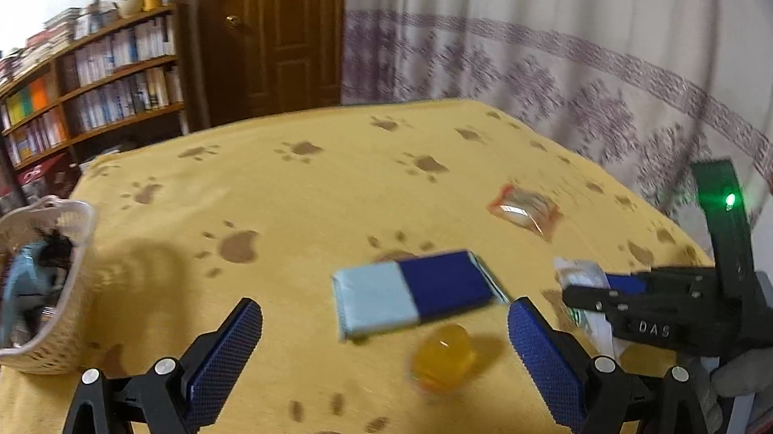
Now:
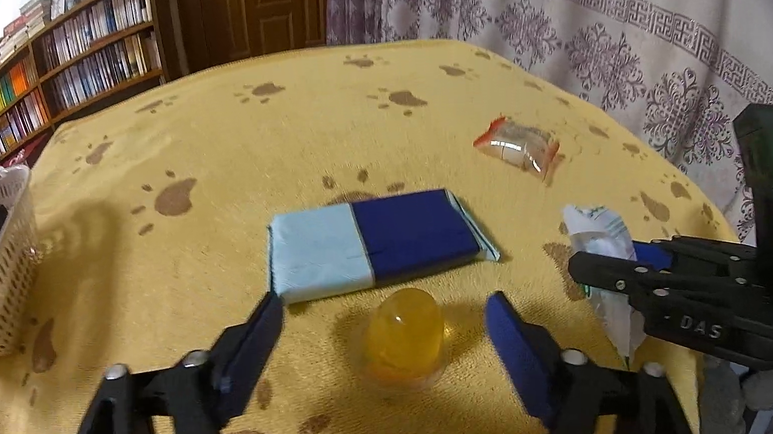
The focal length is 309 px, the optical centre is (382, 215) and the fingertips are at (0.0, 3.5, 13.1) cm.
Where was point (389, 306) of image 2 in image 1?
[434, 336]
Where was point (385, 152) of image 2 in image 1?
[416, 216]
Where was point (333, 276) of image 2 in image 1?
[389, 316]
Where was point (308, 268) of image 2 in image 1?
[370, 310]
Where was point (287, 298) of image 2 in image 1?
[353, 333]
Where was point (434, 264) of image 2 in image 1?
[460, 307]
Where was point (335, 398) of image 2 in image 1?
[391, 404]
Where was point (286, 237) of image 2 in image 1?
[351, 287]
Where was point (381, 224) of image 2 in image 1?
[421, 278]
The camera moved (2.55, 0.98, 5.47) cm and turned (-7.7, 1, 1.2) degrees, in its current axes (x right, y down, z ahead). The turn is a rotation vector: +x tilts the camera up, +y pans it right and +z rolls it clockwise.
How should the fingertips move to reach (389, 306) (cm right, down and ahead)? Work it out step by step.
Same point in image 1: (434, 336)
Lens distortion: too large to triangulate
Depth by eye ≈ 11.0 cm
Right of the camera ≈ 0.3 cm
Down from the camera ≈ 3.4 cm
From the fingertips = (right, down, depth) − fingertips = (0.3, 3.4, 11.0) − (0.0, 3.5, 13.1) = (0.3, -0.1, -2.1) cm
Is that point where the fingertips would close? yes
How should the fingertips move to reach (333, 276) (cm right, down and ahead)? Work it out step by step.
Same point in image 1: (389, 316)
Lens distortion: small
With the camera's turn undone = (389, 316) rotated by (7.7, -1, -1.2) degrees = (385, 272)
Disparity in x = 385 − 333 = 52 px
Pixels from centre = 385 − 382 = 3 px
Depth = (focal length × move right − pixels from centre × move ahead) ÷ disparity = (309 × 2.55 − 3 × 5.47) ÷ 52 = (787.95 − 16.41) ÷ 52 = 771.54 ÷ 52 = 14.8 cm
Right of the camera = (x − centre x) × depth ÷ focal length = (333 − 382) × 14.8 ÷ 309 = -2.3 cm
Down from the camera = (y − centre y) × depth ÷ focal length = (276 − 215) × 14.8 ÷ 309 = 2.9 cm
From the fingertips = (right, down, depth) − fingertips = (-2.3, 2.9, 14.8) − (0.0, 3.5, 13.1) = (-2.3, -0.6, 1.7) cm
Is that point where the fingertips would close? no
